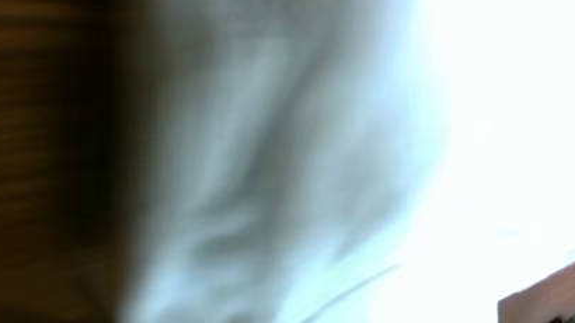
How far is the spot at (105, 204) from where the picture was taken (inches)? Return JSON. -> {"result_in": 2.8}
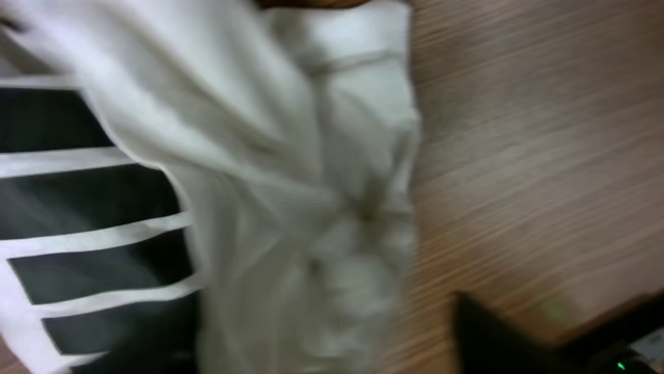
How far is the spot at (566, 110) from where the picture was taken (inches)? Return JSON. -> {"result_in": 9.0}
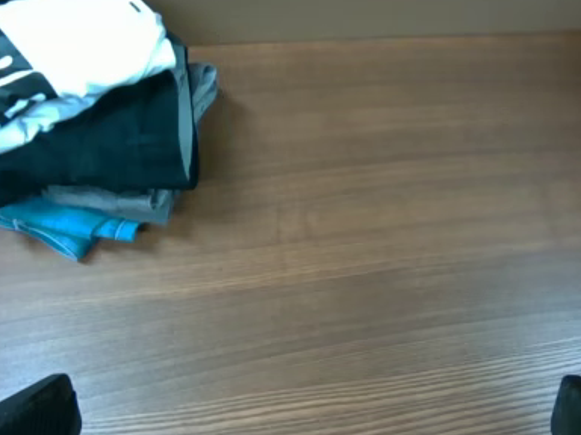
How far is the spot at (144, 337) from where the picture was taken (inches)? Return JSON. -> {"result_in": 21.4}
